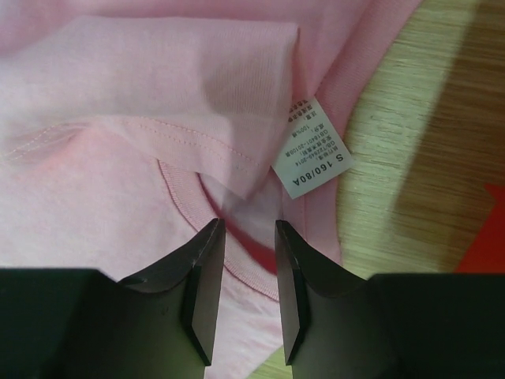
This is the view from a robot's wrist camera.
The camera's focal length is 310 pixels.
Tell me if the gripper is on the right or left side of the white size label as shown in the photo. Left
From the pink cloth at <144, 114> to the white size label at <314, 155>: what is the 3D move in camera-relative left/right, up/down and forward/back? 6cm to the right / 1cm down / 2cm forward
